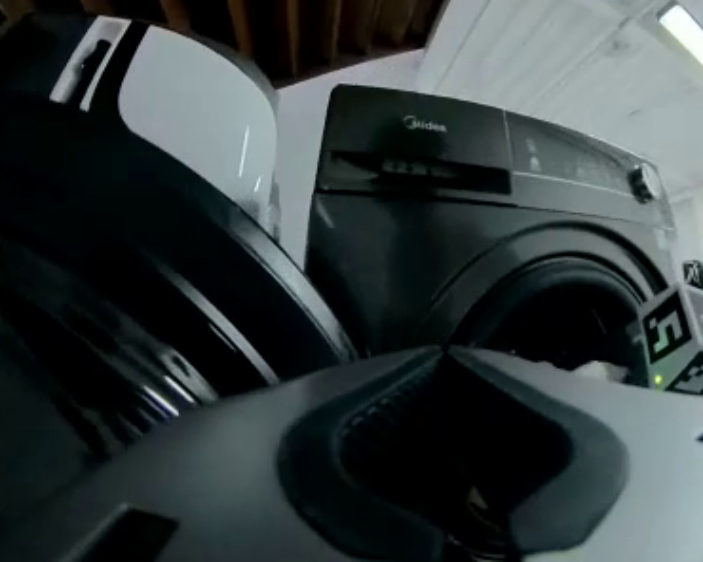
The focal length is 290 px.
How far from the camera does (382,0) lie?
1.291 metres

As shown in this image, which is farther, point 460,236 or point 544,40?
point 544,40

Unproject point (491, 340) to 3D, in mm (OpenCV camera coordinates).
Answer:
(135, 65, 268)

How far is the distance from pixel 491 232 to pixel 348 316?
158 millimetres

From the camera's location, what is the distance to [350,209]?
0.257 metres

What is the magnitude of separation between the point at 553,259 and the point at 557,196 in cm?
7.5

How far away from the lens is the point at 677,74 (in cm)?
104.2

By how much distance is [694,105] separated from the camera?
1233 mm

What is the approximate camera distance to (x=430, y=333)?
25.5cm

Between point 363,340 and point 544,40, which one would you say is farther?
point 544,40

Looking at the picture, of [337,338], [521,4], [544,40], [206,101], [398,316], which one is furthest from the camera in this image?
[544,40]

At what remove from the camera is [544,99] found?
2.098 metres

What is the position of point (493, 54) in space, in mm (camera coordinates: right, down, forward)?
(1118, -1922, 1718)

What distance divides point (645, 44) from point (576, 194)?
2598mm

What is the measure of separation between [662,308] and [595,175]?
204 mm

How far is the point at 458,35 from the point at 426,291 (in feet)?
7.041

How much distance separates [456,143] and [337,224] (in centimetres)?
14.9

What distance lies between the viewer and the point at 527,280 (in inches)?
10.41

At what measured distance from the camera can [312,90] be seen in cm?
164.9

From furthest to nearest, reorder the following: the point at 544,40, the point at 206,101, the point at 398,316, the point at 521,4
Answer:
the point at 544,40 > the point at 521,4 > the point at 206,101 > the point at 398,316

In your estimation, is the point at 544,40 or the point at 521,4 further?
the point at 544,40

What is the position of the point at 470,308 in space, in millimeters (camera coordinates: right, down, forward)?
(110, 30, 258)

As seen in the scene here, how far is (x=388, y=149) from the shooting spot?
0.255m
